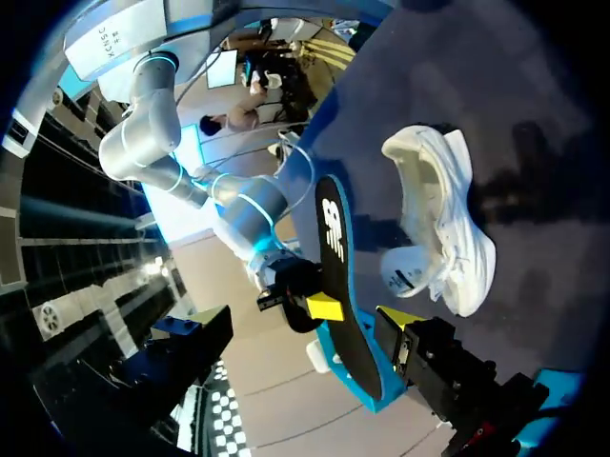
The camera's distance to point 324,326 comes out to 25in.
Looking at the shoe at 443,219 and point 201,160, the camera sits closer to the shoe at 443,219.
In this image, the depth of point 398,115 is roughly 11in.
Behind the insole at 335,276, at a greater camera distance, sits point 300,68, by 60in.
The Euclidean distance from the shoe at 443,219 to the insole at 335,276 measures 5in.
Point 148,281 lies at a distance from point 324,326 of about 250in.
Of point 233,362 and point 373,236, nearest the camera position is point 373,236.
